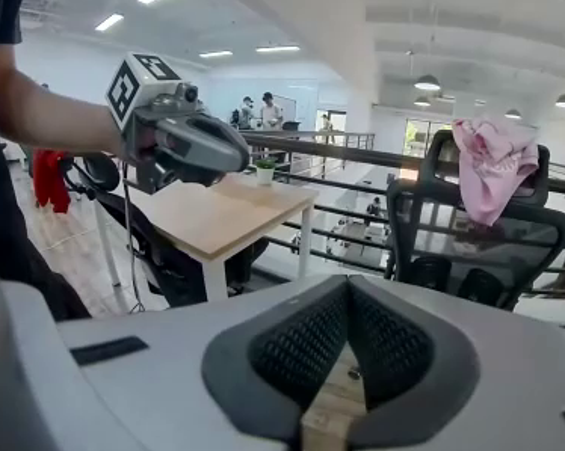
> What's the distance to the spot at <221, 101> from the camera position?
Looks like 593.4 cm.
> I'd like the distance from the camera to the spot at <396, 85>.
503.7 cm.
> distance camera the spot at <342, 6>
Maybe 251.3 cm.
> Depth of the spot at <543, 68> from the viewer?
Around 217.0 cm.
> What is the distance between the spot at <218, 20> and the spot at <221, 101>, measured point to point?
Straight line: 238.8 cm.
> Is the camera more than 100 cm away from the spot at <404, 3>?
Yes
